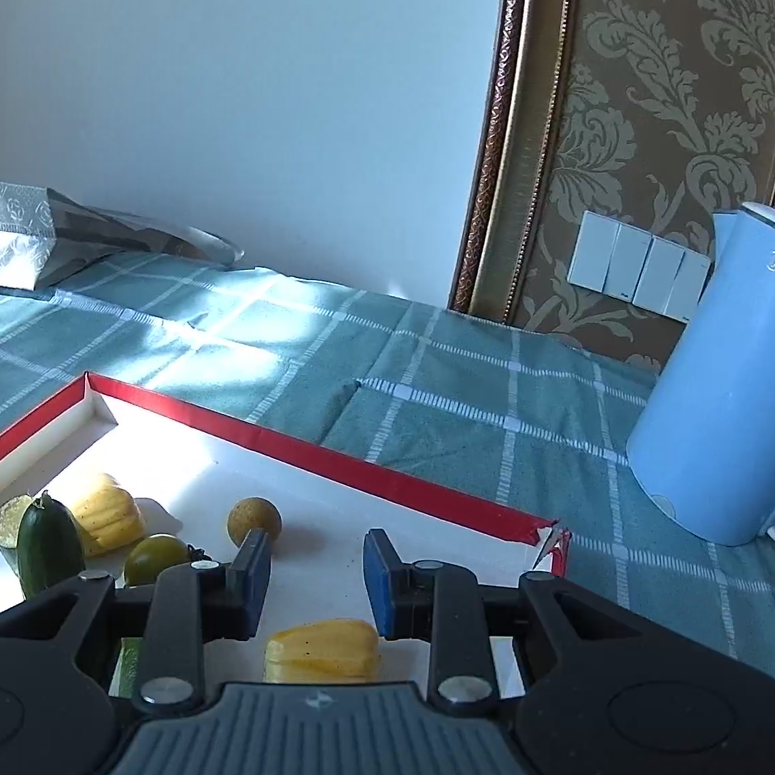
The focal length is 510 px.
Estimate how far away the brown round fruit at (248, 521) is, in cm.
26.0
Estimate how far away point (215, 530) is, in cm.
26.8
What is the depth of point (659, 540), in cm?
28.8
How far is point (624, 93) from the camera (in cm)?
38.9
